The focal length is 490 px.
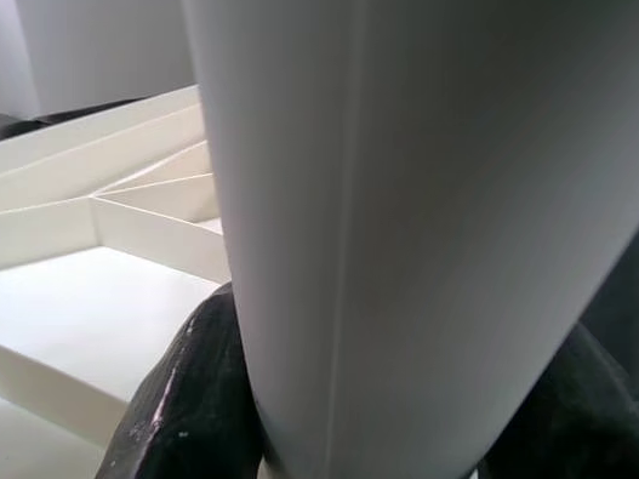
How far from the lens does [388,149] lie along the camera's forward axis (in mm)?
47

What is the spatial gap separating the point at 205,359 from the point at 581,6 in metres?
0.054

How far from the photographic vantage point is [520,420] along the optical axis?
0.197ft

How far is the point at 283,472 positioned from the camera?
6.5 centimetres

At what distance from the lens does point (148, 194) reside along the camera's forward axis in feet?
0.978

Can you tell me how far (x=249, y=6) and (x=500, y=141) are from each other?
0.026 meters

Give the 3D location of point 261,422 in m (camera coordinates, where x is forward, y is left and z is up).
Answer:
(0.064, 0.008, -0.024)

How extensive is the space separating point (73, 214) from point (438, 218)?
0.837ft

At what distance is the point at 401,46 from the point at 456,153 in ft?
0.036

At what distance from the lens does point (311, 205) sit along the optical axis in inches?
2.07

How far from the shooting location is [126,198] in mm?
288

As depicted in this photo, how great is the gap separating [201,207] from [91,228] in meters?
0.071

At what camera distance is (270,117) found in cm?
4.9

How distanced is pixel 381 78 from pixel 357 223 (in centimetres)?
1.5

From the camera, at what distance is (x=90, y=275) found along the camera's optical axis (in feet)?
0.811

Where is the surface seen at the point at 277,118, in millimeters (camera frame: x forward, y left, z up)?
(49, 4, 12)

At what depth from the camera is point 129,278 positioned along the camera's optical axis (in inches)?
9.64

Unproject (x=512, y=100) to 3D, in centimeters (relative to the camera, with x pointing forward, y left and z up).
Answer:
(4.3, -1.7, 1.2)
